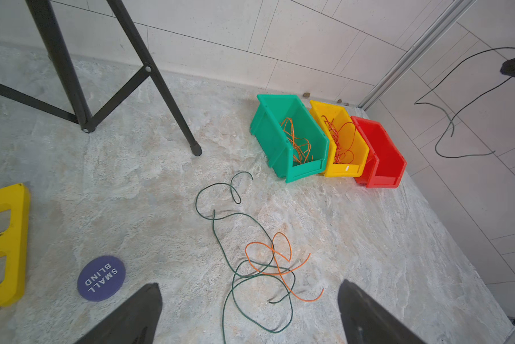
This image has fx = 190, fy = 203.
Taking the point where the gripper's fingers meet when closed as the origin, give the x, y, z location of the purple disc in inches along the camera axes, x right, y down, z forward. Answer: -7.0, 2.3, 5.2
